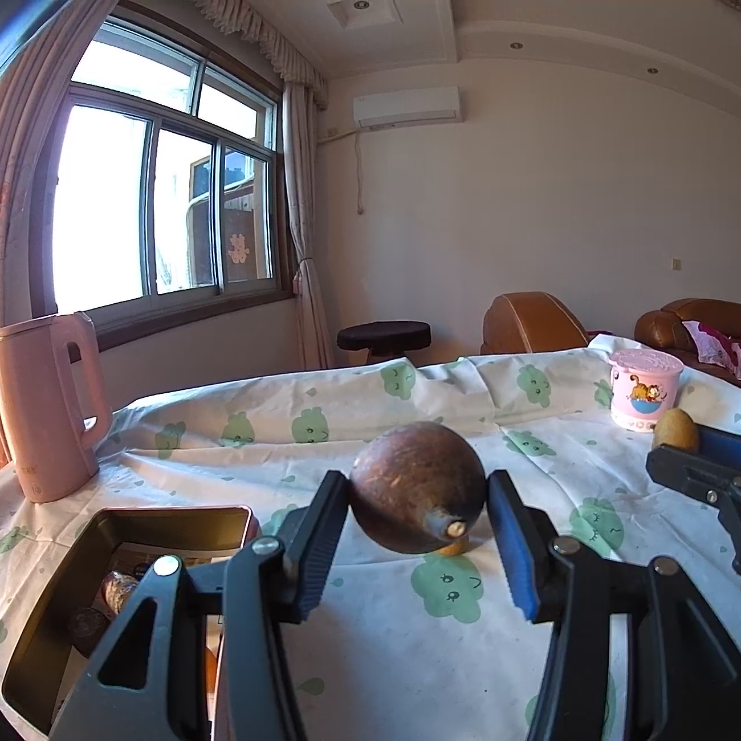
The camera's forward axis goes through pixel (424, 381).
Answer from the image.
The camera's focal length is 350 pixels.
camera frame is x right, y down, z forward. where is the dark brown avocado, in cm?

[0.1, 3.1, 10.0]

